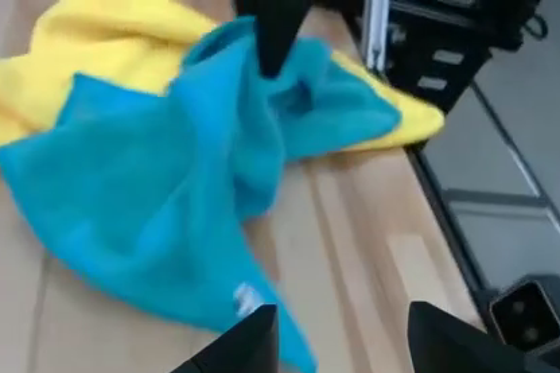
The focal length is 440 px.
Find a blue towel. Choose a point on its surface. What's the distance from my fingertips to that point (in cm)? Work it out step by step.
Where the fingertips would meet: at (342, 323), depth ≈ 11.0 cm
Blue towel: at (140, 182), depth ≈ 26.7 cm
Forward = object depth - fingertip depth = 26.7 - 11.0 = 15.7 cm
Right of the fingertips ≈ -10.9 cm
Down from the fingertips ≈ -5.9 cm
Distance = sqrt(forward^2 + right^2 + down^2) = sqrt(15.7^2 + (-10.9)^2 + (-5.9)^2) = 20.0 cm
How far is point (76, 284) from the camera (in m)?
0.23
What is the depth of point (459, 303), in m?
0.31
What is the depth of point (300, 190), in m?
0.33
